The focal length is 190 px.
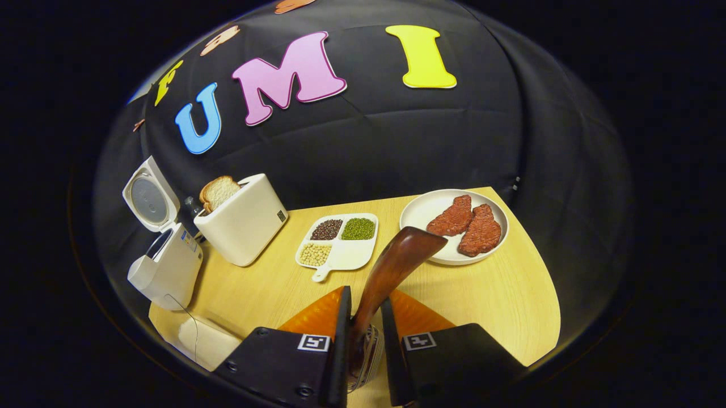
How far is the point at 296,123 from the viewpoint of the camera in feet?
1.457

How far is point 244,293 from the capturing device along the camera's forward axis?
266mm

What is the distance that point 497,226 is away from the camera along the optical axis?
0.774 feet

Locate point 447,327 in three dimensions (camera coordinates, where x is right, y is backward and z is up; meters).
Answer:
(0.047, -0.071, -0.076)

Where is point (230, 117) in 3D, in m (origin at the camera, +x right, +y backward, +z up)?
(-0.457, -0.415, 0.355)

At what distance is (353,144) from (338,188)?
16.7 centimetres

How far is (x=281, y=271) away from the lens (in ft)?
1.011

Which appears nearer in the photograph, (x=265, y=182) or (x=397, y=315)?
(x=397, y=315)

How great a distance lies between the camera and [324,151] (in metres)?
0.495

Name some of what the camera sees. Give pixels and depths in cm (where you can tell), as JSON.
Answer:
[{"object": "wire chopstick holder", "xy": [368, 354]}, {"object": "wooden spoon", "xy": [391, 268], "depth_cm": 10.1}]

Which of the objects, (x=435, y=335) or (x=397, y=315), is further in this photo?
(x=397, y=315)

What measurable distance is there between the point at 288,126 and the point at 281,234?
13.73 inches

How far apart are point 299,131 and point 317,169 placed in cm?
14.7

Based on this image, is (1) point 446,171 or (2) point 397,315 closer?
(2) point 397,315

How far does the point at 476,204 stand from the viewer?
301mm

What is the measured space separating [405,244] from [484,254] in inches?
7.10

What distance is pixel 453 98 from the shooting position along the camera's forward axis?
364 millimetres

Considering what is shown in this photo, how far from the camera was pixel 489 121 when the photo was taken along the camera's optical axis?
0.385m
